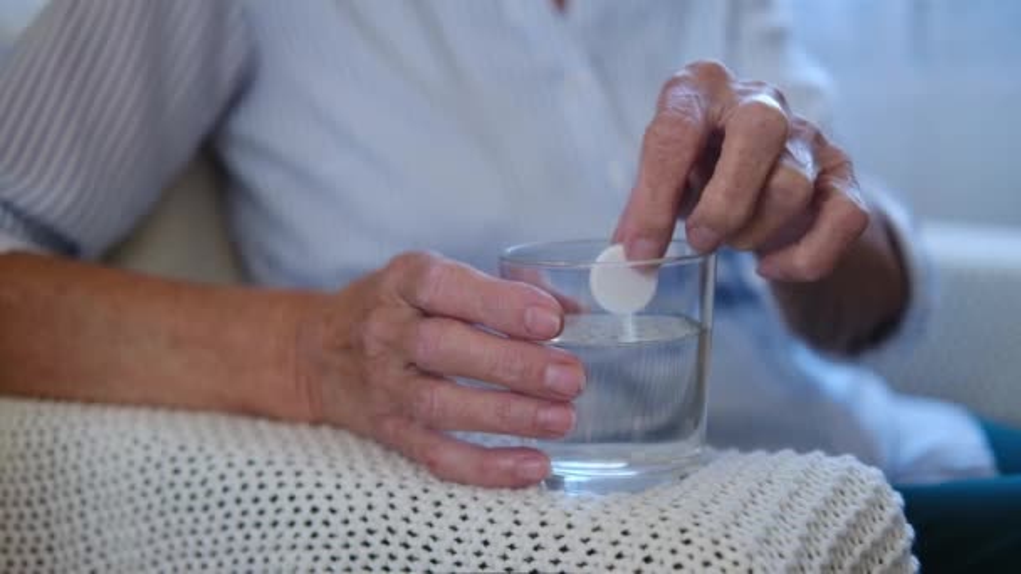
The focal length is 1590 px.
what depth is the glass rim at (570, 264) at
around 58.7 cm

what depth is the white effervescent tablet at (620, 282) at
around 58.9 cm

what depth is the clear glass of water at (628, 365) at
around 59.5 cm

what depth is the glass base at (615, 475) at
around 61.3 cm

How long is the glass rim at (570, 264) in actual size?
around 8.3 cm

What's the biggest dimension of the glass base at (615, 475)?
around 6.2 cm

